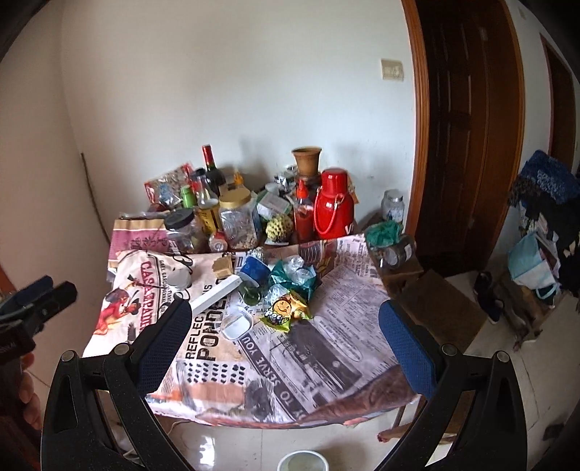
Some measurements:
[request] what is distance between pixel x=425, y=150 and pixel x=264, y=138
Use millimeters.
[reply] 662 mm.
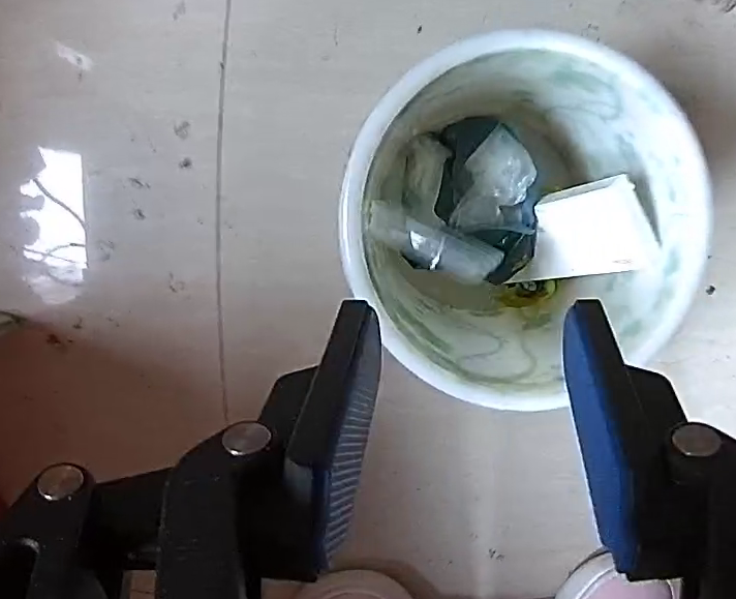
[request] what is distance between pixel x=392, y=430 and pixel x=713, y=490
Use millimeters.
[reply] 422 mm.
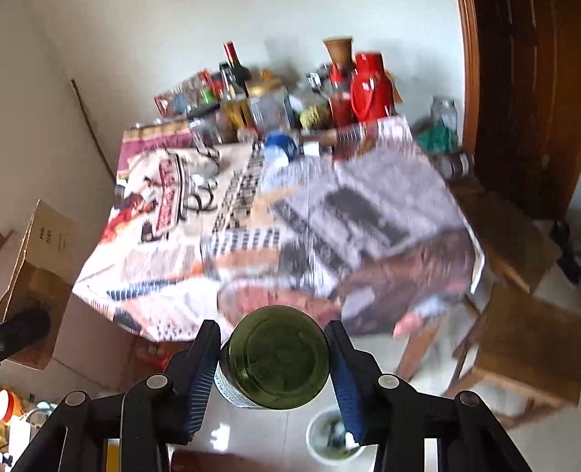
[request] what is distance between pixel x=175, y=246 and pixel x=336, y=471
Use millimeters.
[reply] 858 mm.
